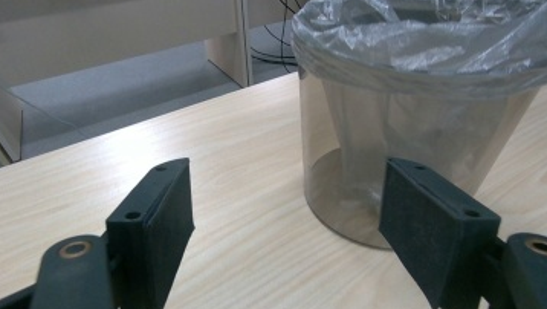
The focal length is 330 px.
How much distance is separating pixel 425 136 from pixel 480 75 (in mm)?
45

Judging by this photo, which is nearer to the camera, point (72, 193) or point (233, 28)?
point (72, 193)

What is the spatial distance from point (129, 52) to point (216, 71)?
2.324ft

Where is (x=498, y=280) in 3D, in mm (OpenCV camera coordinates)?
(44, 25, 65)

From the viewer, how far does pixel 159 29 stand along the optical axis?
1.499 m

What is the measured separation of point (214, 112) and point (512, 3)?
0.334 metres

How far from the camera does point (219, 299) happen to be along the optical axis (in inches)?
9.57

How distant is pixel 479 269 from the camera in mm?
72

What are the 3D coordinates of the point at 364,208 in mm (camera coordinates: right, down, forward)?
(69, 41, 253)

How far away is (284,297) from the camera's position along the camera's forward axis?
0.243m

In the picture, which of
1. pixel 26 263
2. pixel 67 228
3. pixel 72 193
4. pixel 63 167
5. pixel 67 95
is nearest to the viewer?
pixel 26 263

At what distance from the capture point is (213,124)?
430 millimetres

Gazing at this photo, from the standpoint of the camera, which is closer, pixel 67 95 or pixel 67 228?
pixel 67 228

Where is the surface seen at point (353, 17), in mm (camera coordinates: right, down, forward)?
(65, -112, 274)

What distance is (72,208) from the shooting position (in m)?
0.319

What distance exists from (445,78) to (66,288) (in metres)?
0.175

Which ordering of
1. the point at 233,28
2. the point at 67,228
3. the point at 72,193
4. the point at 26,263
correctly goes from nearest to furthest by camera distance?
the point at 26,263 < the point at 67,228 < the point at 72,193 < the point at 233,28

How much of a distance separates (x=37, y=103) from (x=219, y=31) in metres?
1.153

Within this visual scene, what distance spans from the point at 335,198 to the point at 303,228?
4.7cm

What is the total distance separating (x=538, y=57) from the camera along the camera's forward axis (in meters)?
0.169

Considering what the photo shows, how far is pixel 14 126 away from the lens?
1547mm

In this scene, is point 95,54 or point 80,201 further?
point 95,54

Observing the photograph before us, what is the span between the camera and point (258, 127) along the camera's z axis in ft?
1.383
